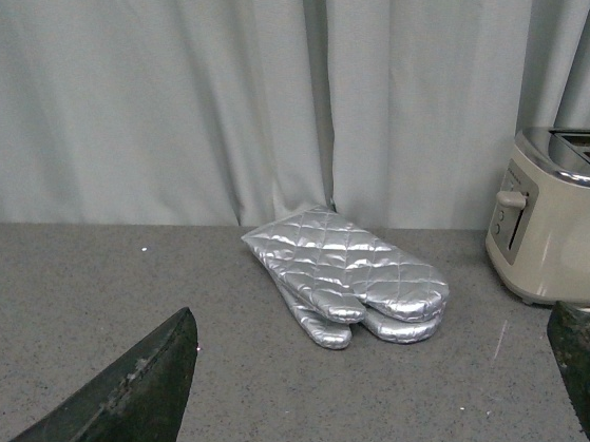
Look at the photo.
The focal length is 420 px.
how far left or right do the fingers have to go to be in line with the toaster
No need to be exact. Answer: 26cm to the right
What's the distance from my viewpoint to the toaster? No need to be exact. Answer: 46cm
